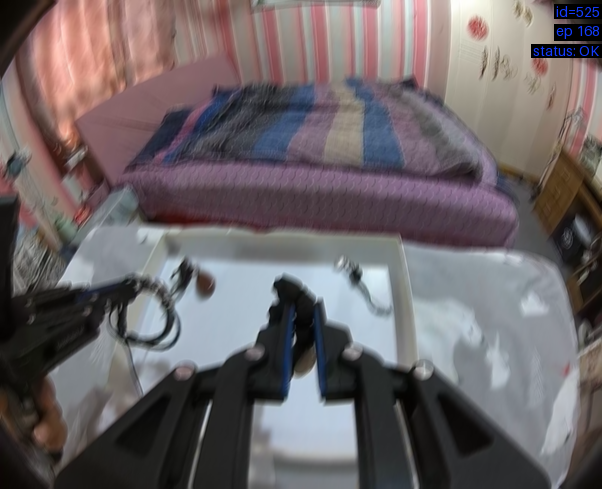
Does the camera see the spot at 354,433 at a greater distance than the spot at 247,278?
Nope
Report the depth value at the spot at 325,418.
Roughly 17.7cm
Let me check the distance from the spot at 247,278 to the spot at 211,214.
Roughly 91.2cm
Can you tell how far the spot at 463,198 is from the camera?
Roughly 74.7cm
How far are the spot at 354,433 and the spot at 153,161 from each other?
Roughly 146.3cm
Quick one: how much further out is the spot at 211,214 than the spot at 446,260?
Roughly 81.1cm
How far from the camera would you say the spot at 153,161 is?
Roughly 108.4cm
